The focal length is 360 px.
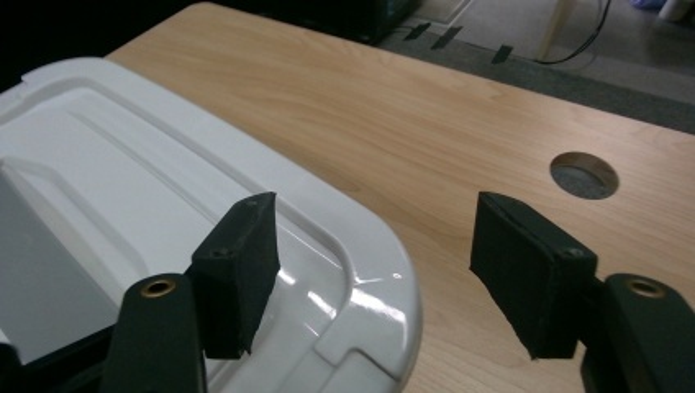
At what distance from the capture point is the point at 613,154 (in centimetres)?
29.2

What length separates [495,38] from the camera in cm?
152.0

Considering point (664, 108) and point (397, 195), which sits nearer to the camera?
point (397, 195)

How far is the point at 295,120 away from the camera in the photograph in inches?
13.82

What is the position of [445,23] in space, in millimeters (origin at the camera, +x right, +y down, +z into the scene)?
(451, -790, 1624)

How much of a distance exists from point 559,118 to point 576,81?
1253 mm

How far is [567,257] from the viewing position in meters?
0.066

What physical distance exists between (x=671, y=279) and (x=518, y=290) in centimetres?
22.9

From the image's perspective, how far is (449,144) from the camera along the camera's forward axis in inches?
12.37

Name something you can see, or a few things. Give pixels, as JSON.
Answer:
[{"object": "white lid", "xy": [353, 287]}]

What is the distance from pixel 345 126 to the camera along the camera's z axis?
1.114 ft

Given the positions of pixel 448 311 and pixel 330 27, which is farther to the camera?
pixel 330 27

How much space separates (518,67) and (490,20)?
1.203 feet

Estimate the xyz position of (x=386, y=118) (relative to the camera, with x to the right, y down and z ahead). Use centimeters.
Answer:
(3.8, -7.4, 34.2)

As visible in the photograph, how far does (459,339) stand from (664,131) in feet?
0.855

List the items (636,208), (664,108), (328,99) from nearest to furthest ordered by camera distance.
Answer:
(636,208) → (328,99) → (664,108)

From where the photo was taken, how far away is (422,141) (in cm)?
31.9

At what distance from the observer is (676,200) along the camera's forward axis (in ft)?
0.858
